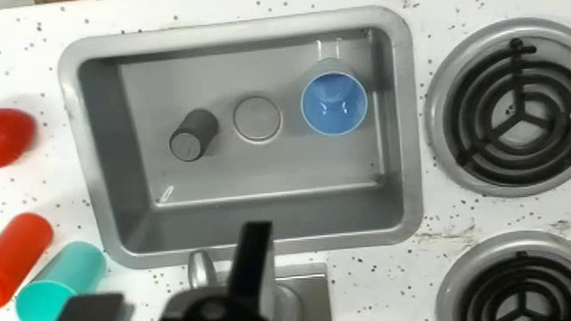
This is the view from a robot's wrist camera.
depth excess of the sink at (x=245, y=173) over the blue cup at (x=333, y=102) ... 9.2 cm
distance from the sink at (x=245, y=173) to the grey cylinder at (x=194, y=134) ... 8.2 cm
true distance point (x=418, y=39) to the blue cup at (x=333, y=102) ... 7.5 cm
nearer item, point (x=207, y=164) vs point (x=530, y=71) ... point (x=530, y=71)
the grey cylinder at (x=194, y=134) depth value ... 49.0 cm
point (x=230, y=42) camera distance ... 45.8 cm
